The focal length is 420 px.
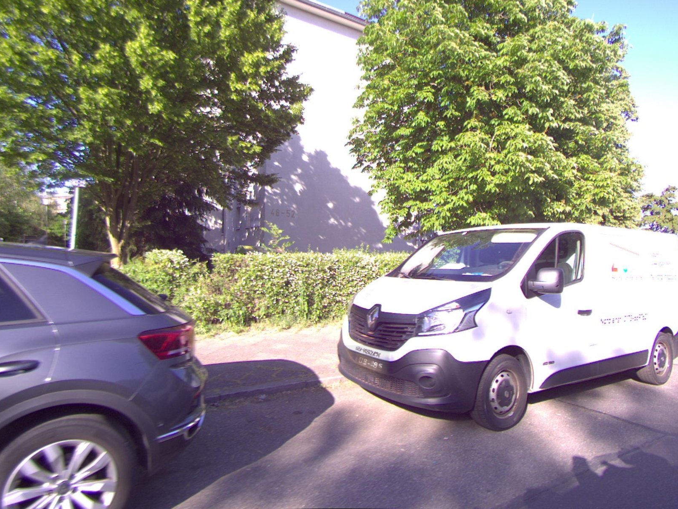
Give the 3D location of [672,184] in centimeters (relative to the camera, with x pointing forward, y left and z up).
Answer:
(4477, -3609, 728)

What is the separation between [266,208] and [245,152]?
8128 mm

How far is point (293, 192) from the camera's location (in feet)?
62.1

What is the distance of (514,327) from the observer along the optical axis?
3.76m

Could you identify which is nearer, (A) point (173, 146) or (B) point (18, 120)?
(B) point (18, 120)

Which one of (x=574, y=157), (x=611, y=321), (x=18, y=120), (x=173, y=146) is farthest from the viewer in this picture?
(x=574, y=157)

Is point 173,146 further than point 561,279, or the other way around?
point 173,146

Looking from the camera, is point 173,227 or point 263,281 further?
point 173,227

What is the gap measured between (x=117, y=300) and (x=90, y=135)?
6.43 meters

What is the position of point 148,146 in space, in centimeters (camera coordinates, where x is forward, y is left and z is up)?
(1049, 477, 259)

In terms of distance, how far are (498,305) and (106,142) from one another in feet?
30.7

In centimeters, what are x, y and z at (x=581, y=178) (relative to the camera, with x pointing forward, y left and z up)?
(1115, -651, 196)

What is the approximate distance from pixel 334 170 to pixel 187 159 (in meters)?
8.88

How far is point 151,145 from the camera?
10.6 metres

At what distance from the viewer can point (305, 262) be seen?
322 inches

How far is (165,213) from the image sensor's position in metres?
18.0

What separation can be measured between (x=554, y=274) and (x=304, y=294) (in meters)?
5.15

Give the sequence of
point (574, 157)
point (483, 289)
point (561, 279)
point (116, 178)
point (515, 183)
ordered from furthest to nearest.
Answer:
point (574, 157) > point (116, 178) > point (515, 183) > point (561, 279) > point (483, 289)

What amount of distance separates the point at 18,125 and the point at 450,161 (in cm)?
944

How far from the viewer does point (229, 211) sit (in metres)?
22.5

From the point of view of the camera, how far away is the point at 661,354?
215 inches

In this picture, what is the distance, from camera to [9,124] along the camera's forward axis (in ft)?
22.6

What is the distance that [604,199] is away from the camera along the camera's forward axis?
37.4 feet
